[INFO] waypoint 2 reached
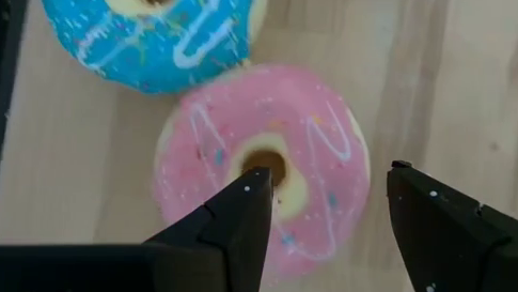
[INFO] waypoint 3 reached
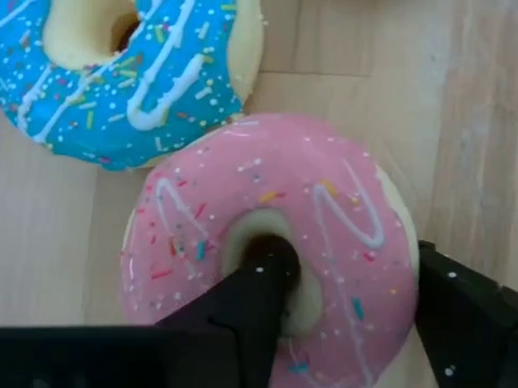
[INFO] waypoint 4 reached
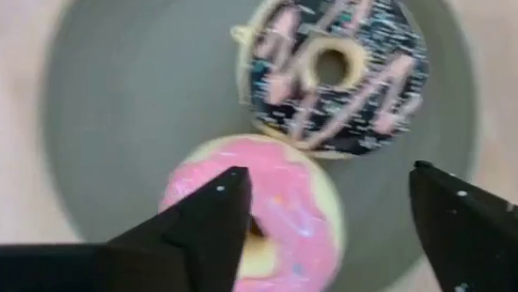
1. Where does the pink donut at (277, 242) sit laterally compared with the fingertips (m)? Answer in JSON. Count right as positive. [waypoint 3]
{"right_m": -0.019}
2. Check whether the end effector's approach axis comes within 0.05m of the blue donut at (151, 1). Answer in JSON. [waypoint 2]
{"answer": false}
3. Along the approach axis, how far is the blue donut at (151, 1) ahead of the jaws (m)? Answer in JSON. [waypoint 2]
{"answer_m": 0.045}
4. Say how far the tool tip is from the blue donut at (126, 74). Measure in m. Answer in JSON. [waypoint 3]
{"answer_m": 0.079}
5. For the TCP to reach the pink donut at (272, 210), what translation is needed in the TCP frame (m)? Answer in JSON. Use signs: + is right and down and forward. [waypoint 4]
{"right_m": -0.021, "down_m": 0.032, "forward_m": 0.025}
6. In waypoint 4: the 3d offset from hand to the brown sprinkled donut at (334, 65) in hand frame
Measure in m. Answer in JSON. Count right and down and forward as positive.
{"right_m": 0.007, "down_m": -0.021, "forward_m": 0.061}
